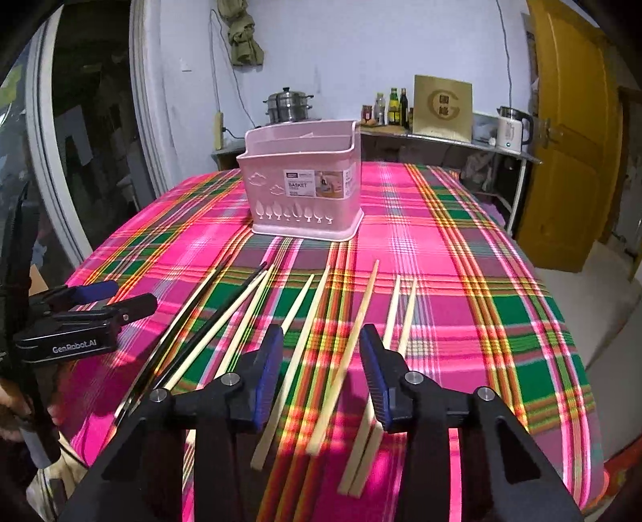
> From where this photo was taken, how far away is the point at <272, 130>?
That's 32.3 centimetres.
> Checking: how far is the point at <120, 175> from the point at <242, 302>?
Close to 321.3 centimetres.
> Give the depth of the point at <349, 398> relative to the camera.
I'd estimate 14.7 centimetres.
